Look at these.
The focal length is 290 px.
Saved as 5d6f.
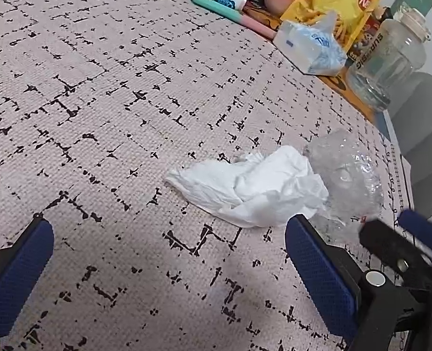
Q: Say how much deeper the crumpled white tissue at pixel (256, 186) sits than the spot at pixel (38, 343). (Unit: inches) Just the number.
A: 3.1
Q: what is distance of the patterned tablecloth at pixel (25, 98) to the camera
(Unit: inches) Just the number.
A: 6.7
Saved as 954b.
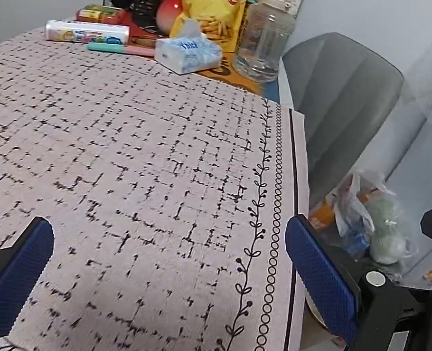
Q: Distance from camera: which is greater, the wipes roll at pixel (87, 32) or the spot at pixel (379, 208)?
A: spot at pixel (379, 208)
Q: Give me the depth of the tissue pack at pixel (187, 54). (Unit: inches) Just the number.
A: 21.9
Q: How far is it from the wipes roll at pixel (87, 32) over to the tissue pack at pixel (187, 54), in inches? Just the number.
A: 9.6
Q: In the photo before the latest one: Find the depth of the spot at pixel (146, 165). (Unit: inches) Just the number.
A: 7.6
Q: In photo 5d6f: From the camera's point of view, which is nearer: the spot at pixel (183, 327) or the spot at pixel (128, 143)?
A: spot at pixel (183, 327)
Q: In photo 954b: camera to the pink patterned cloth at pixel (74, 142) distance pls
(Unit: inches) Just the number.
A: 13.8
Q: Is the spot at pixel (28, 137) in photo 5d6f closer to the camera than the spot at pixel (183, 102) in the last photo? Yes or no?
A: Yes.
